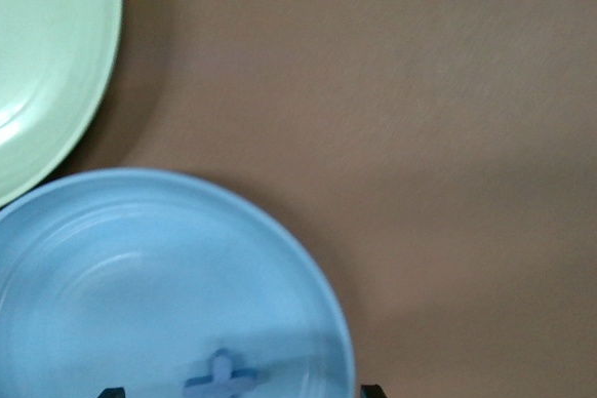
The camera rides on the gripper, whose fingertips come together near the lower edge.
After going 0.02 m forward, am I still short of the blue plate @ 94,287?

yes

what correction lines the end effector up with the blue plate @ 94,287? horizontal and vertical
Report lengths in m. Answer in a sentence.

Go 0.076 m to the left and 0.036 m up.

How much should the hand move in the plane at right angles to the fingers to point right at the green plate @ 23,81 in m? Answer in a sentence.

Move the gripper 0.104 m to the left and 0.134 m up.

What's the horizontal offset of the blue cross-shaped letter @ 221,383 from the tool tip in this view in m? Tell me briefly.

Approximately 0.013 m to the left.

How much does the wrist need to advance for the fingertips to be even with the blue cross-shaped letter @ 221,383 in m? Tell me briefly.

Around 0.029 m forward.

